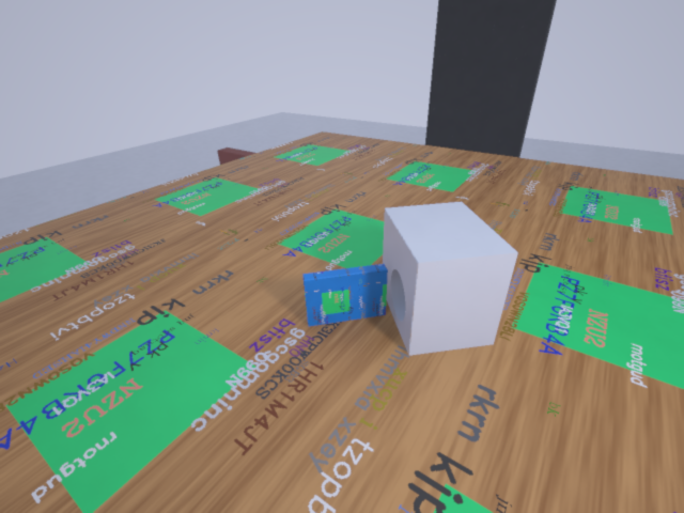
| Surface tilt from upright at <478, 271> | 0° |
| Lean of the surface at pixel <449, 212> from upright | 90° |
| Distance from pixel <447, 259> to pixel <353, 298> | 0.092 m |
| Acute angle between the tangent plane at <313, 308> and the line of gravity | 0° |
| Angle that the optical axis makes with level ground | 31° |
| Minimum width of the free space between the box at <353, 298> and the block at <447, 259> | 0.006 m |
